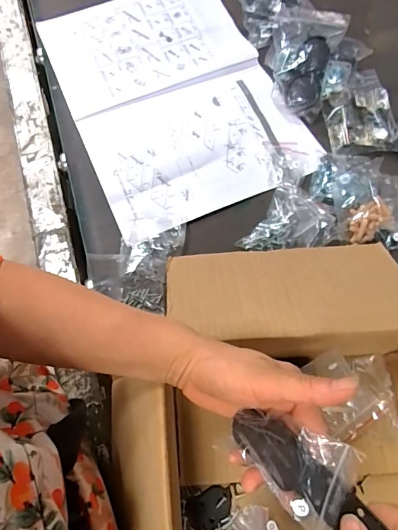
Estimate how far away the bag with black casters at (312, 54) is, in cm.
54.2
